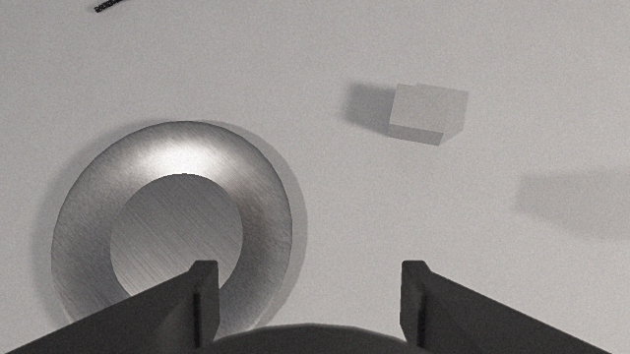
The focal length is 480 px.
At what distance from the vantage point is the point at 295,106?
0.397 metres

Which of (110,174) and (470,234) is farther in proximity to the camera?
(110,174)

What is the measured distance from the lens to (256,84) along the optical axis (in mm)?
407

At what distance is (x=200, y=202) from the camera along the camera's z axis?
378mm

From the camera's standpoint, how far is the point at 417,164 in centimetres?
37.1

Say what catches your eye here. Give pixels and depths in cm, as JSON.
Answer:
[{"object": "plate", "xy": [174, 222], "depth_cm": 37.5}, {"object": "block", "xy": [418, 114], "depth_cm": 35.4}, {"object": "bolt", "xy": [105, 5], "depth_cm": 44.0}]

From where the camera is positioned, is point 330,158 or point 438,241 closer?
point 438,241

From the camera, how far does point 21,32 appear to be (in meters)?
0.450

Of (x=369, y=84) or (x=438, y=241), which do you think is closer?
(x=438, y=241)

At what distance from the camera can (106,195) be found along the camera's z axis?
38.2 centimetres

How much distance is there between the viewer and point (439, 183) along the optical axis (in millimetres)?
365

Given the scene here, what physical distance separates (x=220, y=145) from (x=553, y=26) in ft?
0.953

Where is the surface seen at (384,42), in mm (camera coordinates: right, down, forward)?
(59, -114, 405)

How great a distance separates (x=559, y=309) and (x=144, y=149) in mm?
334

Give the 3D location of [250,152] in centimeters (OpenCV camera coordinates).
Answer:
(-5.0, -1.9, 37.2)

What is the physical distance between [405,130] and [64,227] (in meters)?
0.275

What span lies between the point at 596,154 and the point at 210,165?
0.974 ft

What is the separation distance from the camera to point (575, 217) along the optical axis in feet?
1.139
